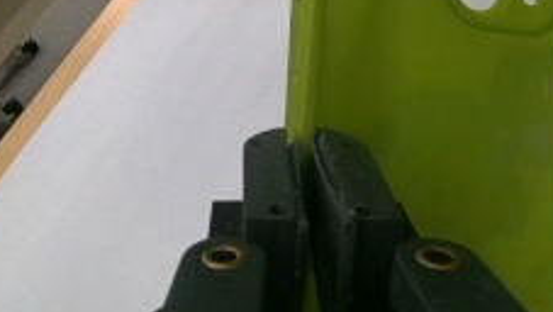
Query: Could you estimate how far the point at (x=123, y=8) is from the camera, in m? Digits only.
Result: 0.541
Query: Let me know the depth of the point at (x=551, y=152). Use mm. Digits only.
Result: 132
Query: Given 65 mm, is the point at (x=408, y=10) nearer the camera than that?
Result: No
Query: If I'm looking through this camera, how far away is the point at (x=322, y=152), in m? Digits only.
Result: 0.096
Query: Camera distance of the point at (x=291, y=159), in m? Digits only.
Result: 0.098
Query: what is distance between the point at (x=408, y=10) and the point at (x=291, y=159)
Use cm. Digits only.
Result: 6.1
